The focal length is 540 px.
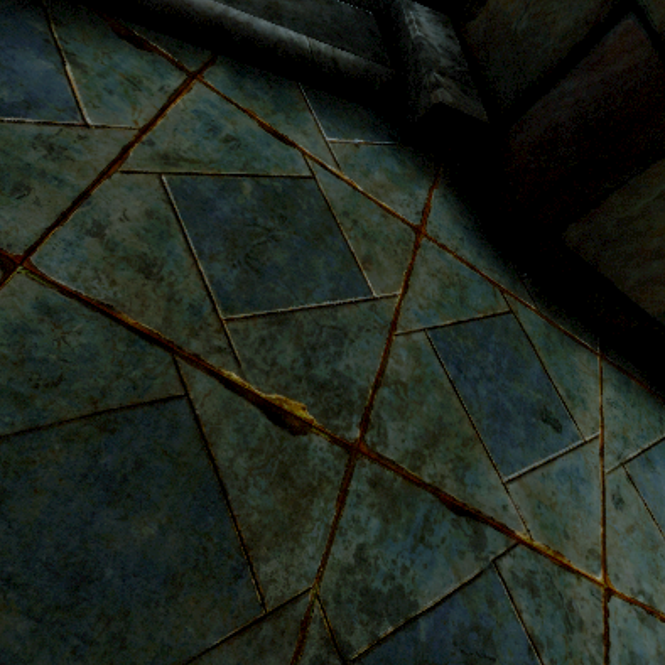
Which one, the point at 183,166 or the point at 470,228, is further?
the point at 470,228

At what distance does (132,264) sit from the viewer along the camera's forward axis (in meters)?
1.38

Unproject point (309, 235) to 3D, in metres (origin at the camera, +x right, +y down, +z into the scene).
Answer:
(-0.07, -0.31, 1.74)

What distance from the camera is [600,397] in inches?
83.1

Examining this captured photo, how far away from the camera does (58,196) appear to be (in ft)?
4.49

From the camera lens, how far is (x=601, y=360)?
2234mm

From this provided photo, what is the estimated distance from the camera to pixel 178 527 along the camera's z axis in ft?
3.75

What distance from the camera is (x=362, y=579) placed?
129cm

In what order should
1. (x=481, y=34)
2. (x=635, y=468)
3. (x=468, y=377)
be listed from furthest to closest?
(x=481, y=34), (x=635, y=468), (x=468, y=377)

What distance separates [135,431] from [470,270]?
4.52ft

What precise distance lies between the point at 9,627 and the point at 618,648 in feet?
5.30

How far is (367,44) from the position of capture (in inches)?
92.1

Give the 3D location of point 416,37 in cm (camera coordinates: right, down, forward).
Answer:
(34, -119, 222)

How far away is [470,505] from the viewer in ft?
5.10

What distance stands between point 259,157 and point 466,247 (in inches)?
34.3

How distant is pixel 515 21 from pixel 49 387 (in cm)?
212

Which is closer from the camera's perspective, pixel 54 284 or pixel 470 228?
pixel 54 284

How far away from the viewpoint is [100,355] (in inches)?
48.6

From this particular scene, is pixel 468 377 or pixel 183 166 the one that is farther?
pixel 468 377

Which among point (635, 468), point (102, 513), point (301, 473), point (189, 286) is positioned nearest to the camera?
point (102, 513)

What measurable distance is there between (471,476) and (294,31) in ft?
5.82

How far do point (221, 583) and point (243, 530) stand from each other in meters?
0.12

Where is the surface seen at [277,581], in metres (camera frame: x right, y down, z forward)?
(-0.12, 0.56, 1.19)
